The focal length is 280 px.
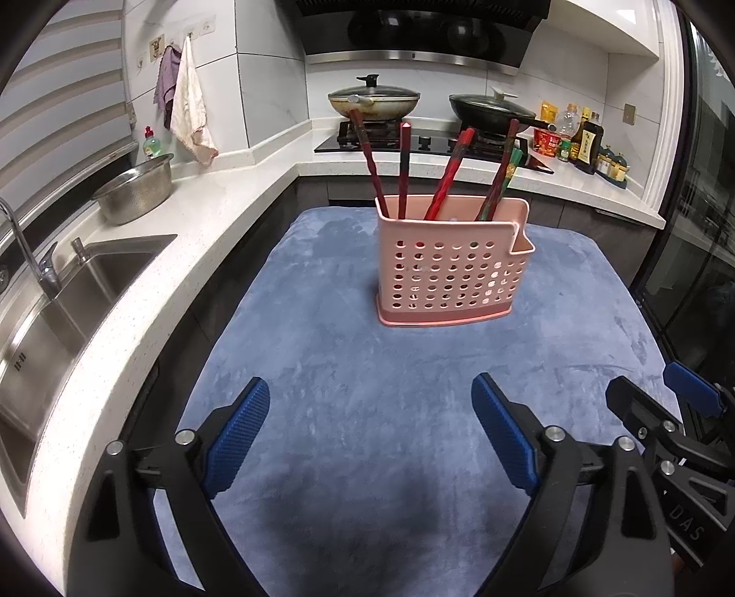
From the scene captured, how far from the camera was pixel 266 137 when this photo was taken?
2.517 ft

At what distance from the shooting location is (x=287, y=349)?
33.1 cm

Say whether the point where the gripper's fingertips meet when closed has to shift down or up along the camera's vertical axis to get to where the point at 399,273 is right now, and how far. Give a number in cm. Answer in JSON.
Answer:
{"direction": "up", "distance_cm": 6.1}

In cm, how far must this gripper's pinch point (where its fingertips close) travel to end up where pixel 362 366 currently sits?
18.6

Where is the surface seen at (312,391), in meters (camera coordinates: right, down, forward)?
(-0.060, 0.101, 0.291)

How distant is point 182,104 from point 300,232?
1.903 feet

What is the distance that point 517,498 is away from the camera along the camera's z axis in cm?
19.2

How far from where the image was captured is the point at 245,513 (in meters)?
0.189

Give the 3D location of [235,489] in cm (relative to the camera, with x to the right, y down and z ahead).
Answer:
(-12.9, 18.6, 20.6)

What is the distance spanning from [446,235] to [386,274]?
7.9 cm

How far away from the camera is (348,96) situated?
2.279 feet

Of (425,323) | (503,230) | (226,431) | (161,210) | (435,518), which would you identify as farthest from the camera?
(161,210)

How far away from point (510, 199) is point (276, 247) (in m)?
0.392

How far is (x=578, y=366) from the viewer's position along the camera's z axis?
0.289 meters

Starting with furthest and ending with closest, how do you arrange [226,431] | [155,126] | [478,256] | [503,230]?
[155,126] → [478,256] → [503,230] → [226,431]

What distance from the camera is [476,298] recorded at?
0.327 m

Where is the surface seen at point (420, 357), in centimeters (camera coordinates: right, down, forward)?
(6.0, 6.9, 31.9)

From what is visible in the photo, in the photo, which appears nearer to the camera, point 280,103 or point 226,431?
point 226,431

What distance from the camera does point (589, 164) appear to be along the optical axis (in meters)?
0.776

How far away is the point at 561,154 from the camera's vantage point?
883mm

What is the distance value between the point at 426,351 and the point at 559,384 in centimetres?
17.7

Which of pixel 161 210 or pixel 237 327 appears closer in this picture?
pixel 237 327

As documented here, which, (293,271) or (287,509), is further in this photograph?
(293,271)

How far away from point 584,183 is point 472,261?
823mm

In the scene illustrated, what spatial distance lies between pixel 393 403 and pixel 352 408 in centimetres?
4.4

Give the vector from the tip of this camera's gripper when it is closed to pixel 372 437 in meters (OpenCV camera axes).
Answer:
(0.004, 0.102, 0.122)

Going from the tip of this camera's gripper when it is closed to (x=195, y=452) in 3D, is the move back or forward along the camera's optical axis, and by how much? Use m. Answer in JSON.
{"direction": "back", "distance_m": 0.070}
